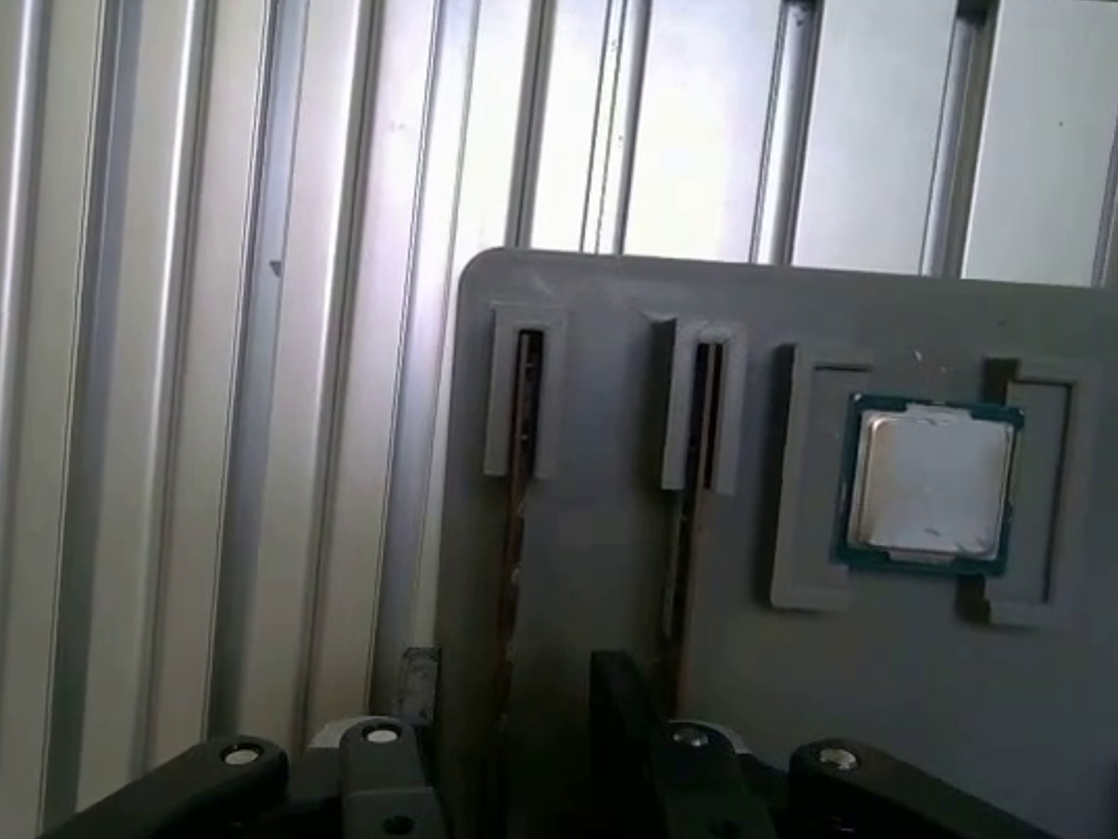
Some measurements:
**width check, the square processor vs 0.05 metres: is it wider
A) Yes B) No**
B) No

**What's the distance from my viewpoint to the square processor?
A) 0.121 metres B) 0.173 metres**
B) 0.173 metres

